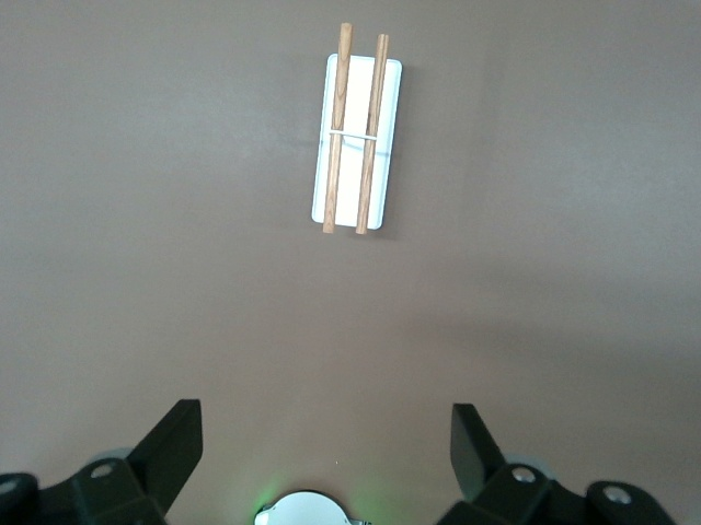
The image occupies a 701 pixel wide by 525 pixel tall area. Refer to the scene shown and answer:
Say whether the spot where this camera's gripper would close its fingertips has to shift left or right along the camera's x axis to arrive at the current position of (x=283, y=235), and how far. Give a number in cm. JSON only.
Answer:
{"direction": "left", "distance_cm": 9.9}

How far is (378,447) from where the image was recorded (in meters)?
0.702

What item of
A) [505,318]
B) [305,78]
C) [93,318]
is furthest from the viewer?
[93,318]

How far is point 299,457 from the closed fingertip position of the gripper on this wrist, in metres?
0.615

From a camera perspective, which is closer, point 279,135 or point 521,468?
point 521,468

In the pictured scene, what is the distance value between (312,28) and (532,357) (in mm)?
590

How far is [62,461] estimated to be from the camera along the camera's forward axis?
2.446 feet

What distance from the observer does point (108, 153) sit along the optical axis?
2.127 ft

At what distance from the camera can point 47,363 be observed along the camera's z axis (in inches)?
28.15

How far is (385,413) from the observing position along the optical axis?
0.691 m

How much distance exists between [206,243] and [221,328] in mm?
140

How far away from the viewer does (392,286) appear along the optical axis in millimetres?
655

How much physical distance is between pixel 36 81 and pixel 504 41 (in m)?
0.692

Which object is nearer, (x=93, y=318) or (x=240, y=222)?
(x=240, y=222)

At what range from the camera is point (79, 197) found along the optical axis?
66.3cm

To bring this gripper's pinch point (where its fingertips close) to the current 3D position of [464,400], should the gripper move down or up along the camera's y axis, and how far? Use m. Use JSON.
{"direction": "down", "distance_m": 0.152}

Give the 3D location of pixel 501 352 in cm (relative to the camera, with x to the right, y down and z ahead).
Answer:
(23.0, 13.4, 66.1)

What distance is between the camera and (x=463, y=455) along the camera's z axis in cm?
13.4

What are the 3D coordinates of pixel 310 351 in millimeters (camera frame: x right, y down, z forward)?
(-70, 136, 682)

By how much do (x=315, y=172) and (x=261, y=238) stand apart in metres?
0.133

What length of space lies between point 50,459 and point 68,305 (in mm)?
291

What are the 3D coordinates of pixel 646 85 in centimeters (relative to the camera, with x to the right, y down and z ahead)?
(40.6, -25.2, 58.4)

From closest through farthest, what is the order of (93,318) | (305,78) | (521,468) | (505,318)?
(521,468) < (305,78) < (505,318) < (93,318)

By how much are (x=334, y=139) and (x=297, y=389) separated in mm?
403

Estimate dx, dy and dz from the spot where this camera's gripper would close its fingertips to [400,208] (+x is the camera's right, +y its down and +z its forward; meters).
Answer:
(0.079, -0.150, 0.470)

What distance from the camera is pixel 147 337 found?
0.696m
